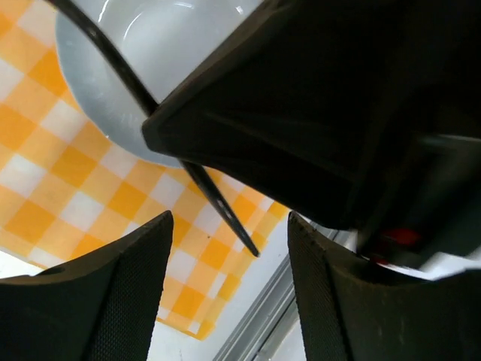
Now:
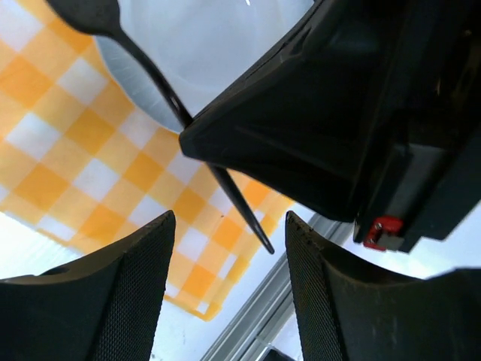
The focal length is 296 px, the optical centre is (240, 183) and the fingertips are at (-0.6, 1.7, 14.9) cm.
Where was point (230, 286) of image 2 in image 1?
[222, 305]
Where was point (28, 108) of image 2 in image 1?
[15, 150]
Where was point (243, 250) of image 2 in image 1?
[232, 269]
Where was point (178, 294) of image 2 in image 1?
[168, 316]
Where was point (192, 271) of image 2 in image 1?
[181, 293]
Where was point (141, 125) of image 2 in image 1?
[121, 158]
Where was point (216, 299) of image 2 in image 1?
[209, 318]
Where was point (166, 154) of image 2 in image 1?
[148, 182]
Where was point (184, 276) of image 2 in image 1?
[173, 298]
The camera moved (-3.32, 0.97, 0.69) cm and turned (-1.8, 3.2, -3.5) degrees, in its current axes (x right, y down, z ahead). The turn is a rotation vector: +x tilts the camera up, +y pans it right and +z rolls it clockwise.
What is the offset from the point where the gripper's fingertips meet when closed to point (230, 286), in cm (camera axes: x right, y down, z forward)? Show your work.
Match in image 1: (222, 305)
Lens distortion: small
Corrected for the turn = (222, 305) rotated by (1.8, -3.2, 3.5) degrees = (199, 293)
Disparity in x = 199 - 230 = -31 px
Pixels from centre = 199 - 240 = -41 px
Depth = (focal length * move right - pixels from centre * move ahead) / disparity = (296 * (-3.32) - (-41) * 0.69) / (-31) = (-982.72 - (-28.29)) / (-31) = -954.43 / (-31) = 30.8 cm
Right of the camera = (x - centre x) * depth / focal length = (230 - 240) * 30.8 / 296 = -1.0 cm
Down from the camera = (y - centre y) * depth / focal length = (286 - 183) * 30.8 / 296 = 10.7 cm
Offset = (right, down, depth) - fingertips = (-1.0, 10.7, 30.8) - (-0.6, 1.7, 14.9) = (-0.4, 9.0, 15.9) cm
Between the fingers? no
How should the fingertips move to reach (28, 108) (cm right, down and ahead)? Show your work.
Match in image 1: (15, 150)
Lens distortion: small
Corrected for the turn = (15, 150) rotated by (1.8, -3.2, 3.5) degrees = (-11, 124)
Disparity in x = -11 - 28 = -39 px
Pixels from centre = -11 - 240 = -251 px
Depth = (focal length * move right - pixels from centre * move ahead) / disparity = (296 * (-3.32) - (-251) * 0.69) / (-39) = (-982.72 - (-173.19)) / (-39) = -809.53 / (-39) = 20.8 cm
Right of the camera ~ -15.1 cm
Down from the camera ~ -5.3 cm
Offset = (right, down, depth) - fingertips = (-15.1, -5.3, 20.8) - (-0.6, 1.7, 14.9) = (-14.5, -7.0, 5.9) cm
Between the fingers? no
